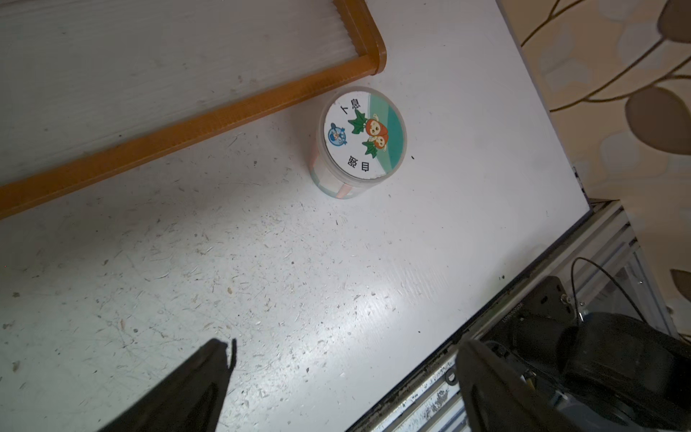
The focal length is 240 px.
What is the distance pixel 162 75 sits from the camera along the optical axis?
0.815ft

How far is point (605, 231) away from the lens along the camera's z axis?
41.6 centimetres

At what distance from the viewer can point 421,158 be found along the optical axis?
12.81 inches

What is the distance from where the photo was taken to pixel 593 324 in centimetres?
24.5

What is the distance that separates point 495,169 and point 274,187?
319mm

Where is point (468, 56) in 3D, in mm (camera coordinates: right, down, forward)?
(187, -225, 364)

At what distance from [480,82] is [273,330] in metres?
0.429

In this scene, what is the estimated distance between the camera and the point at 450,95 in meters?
0.348

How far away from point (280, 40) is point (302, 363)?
347 millimetres

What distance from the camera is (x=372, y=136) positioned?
21.3 cm

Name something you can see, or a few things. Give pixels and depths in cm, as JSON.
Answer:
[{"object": "jar", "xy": [362, 139], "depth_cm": 21.0}]

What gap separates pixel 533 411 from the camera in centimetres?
6.1

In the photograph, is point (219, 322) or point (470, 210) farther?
point (470, 210)

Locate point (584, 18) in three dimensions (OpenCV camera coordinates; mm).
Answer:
(378, -291, 379)

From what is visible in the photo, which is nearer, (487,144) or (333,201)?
(333,201)

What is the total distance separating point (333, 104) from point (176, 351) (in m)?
0.263

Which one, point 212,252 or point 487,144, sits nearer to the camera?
point 212,252

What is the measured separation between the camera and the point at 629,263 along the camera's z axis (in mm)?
422
